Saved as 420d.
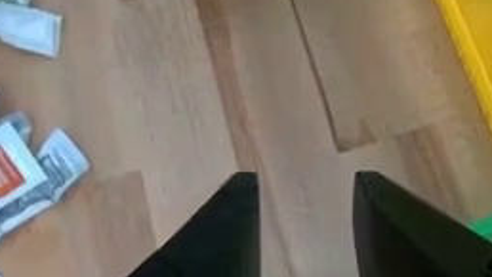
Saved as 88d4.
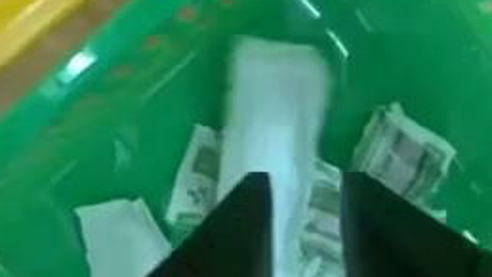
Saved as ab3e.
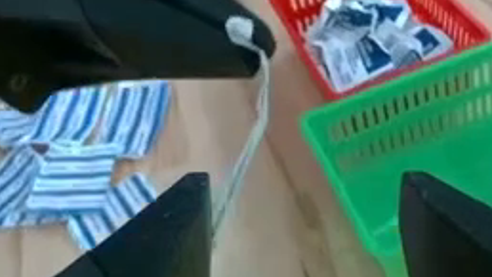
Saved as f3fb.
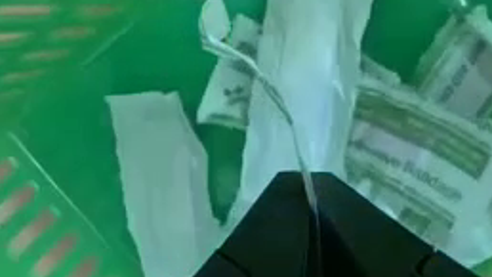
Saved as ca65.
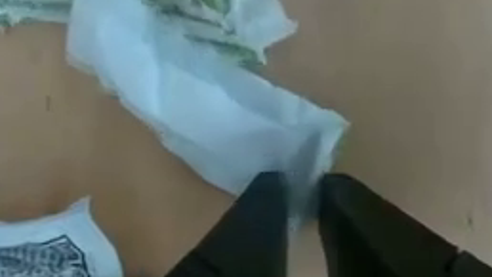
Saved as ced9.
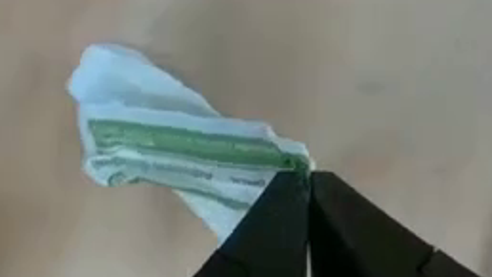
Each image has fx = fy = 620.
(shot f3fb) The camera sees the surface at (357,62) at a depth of 118 millimetres.
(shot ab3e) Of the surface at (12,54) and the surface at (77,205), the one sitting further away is the surface at (77,205).
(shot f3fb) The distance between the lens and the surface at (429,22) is 121 millimetres.
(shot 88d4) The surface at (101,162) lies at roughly 145 millimetres from the camera.
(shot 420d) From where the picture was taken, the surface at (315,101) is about 277 millimetres away.
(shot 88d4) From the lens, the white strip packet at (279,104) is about 138 millimetres away.
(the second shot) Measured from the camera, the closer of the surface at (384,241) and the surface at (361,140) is the surface at (384,241).
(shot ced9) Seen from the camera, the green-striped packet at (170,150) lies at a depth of 124 millimetres.
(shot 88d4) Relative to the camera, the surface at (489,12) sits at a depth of 137 millimetres.
